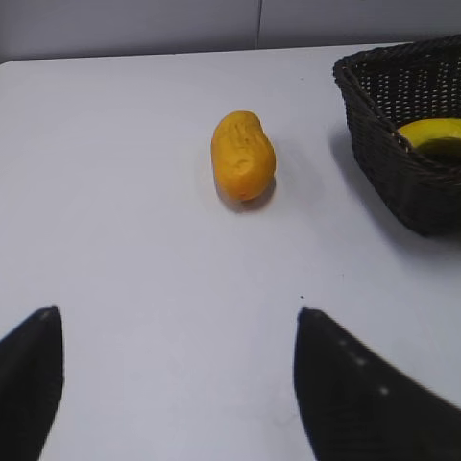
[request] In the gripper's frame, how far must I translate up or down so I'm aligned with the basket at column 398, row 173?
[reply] down: 3.2 cm
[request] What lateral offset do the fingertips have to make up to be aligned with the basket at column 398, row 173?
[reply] right: 18.6 cm
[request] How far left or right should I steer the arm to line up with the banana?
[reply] right: 25.4 cm
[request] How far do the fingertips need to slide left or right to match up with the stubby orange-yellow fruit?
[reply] right: 6.6 cm
